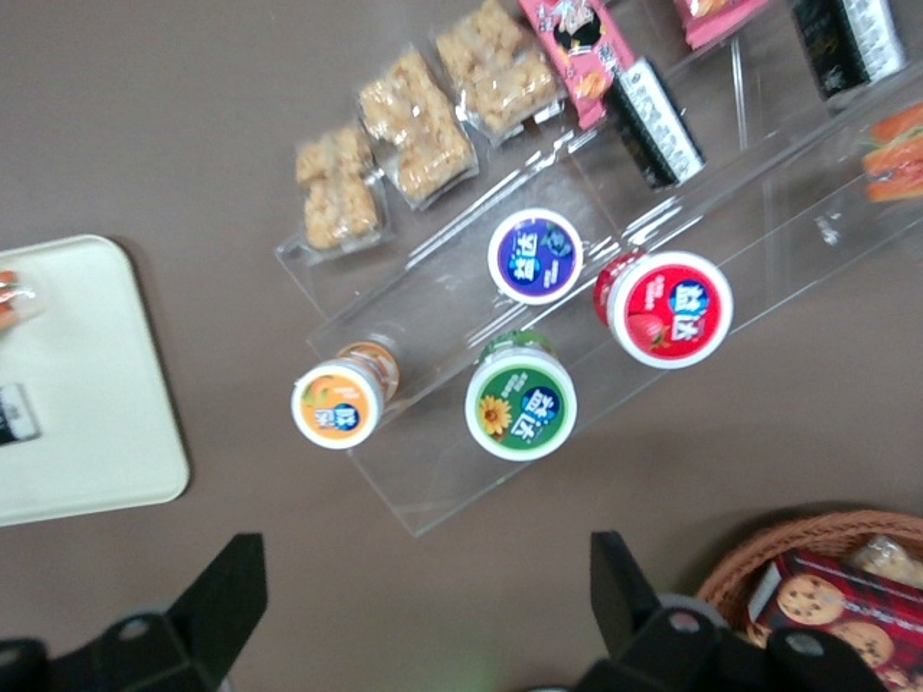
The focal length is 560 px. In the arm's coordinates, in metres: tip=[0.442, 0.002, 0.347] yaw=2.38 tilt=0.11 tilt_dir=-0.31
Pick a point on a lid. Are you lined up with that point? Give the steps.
Lid: at (537, 248)
Going straight down, the gripper lands at: (474, 411)
Error right in the picture: about 0.032 m
Error up in the picture: about 0.078 m
Picture right, in the arm's axes = (cos(yaw), sin(yaw)) = (cos(2.38), sin(2.38)) = (-0.724, 0.690)
Picture up, in the arm's axes = (-sin(yaw), cos(yaw)) = (-0.690, -0.724)
Move = error right * picture right + error up * picture up = 0.032 * (-0.724, 0.690) + 0.078 * (-0.690, -0.724) = (-0.077, -0.034) m
Goal = tip + move = (0.442, 0.002) + (-0.077, -0.034) = (0.365, -0.032) m
Distance to move = sqrt((-0.077)^2 + (-0.034)^2) = 0.084 m
Lined up (within 0.02 m)? 0.084 >= 0.02, so no
